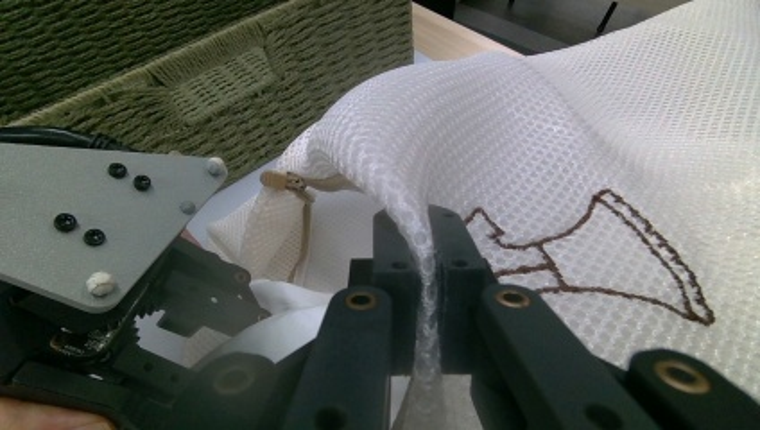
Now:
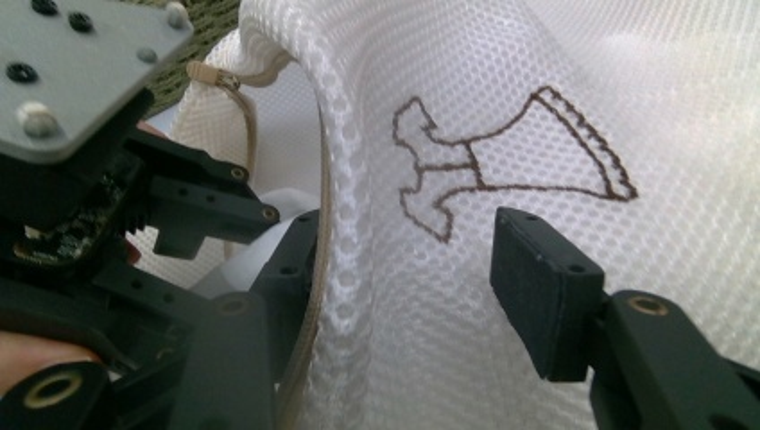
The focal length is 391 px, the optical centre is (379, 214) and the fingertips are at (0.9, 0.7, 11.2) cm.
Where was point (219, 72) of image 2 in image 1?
[288, 177]
